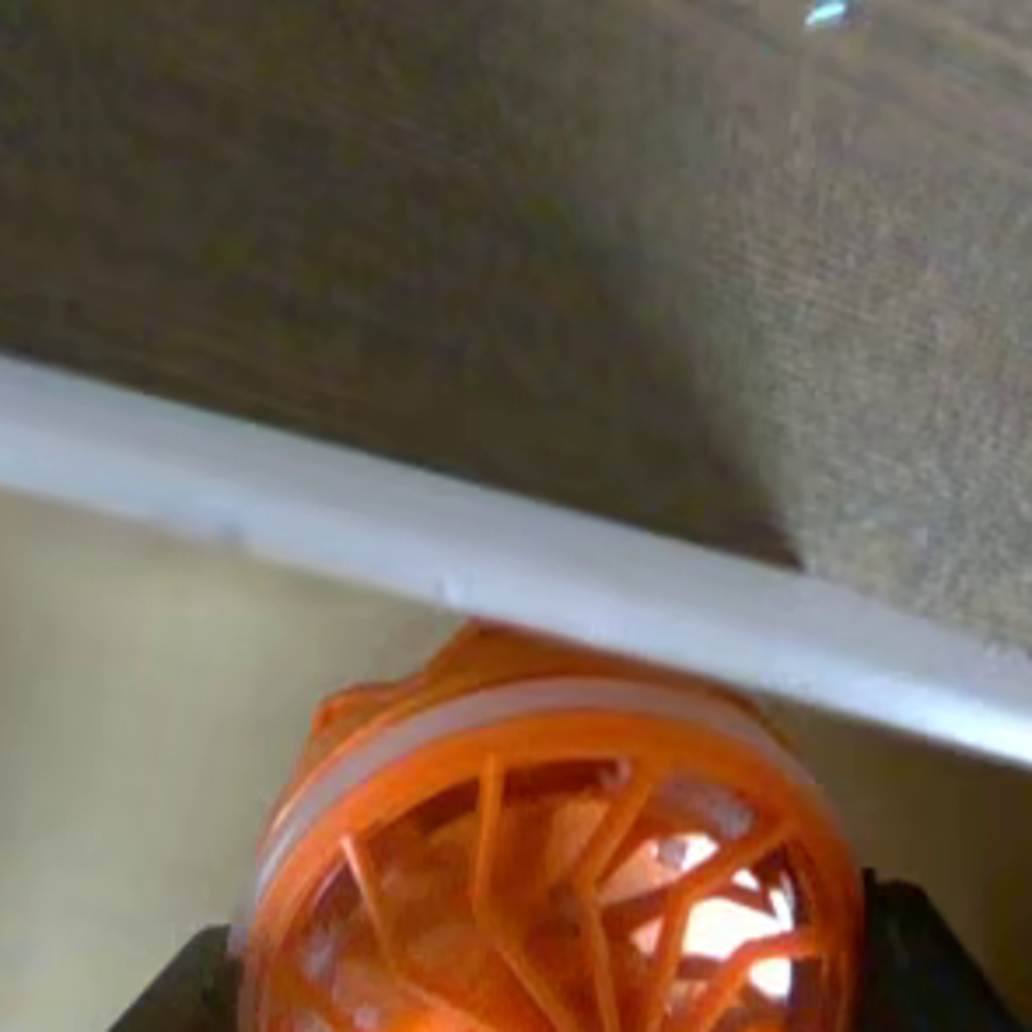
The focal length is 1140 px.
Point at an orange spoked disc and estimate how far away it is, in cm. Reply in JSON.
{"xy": [554, 921], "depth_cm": 8.3}
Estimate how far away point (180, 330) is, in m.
0.148
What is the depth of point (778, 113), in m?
0.152
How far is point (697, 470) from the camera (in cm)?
15.7
